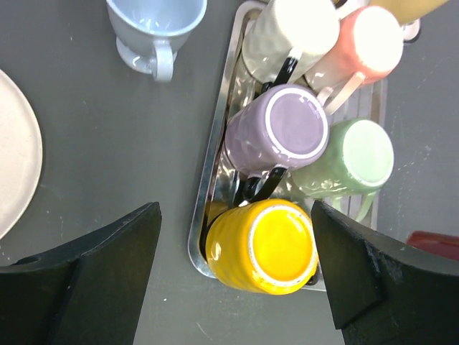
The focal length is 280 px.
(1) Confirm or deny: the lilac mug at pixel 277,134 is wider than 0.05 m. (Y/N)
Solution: Y
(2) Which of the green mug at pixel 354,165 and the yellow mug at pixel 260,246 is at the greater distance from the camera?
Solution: green mug
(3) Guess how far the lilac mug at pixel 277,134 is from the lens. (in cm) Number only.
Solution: 26.0
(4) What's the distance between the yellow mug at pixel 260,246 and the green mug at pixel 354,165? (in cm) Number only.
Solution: 13.2
